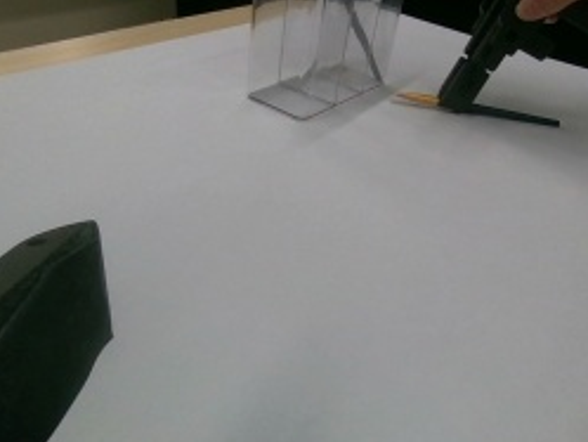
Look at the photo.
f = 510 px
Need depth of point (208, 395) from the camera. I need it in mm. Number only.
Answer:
189
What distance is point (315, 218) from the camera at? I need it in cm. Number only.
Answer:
28.5
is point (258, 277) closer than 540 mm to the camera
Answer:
Yes
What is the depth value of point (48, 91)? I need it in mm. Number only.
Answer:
371
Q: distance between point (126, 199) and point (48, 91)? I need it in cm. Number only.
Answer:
15.3
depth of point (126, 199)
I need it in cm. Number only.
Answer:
27.7
